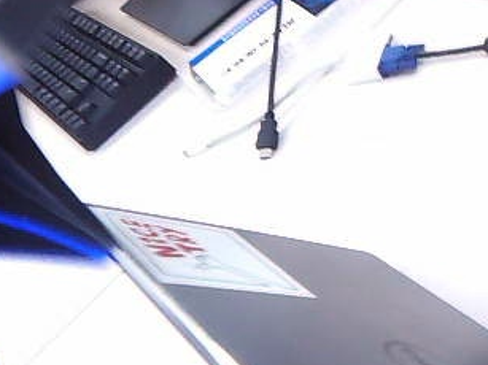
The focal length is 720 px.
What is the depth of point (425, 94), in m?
0.637
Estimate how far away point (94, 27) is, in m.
0.934
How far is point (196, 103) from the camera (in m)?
0.792
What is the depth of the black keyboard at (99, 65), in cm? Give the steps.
True size ~ 13.0 cm
Endpoints: (52, 118), (126, 37)
Apparent size = sqrt((126 - 52)**2 + (118 - 37)**2) = 110 px
Distance = focal length * true size / apparent size = 720 * 13.0 / 110 = 85.1 cm
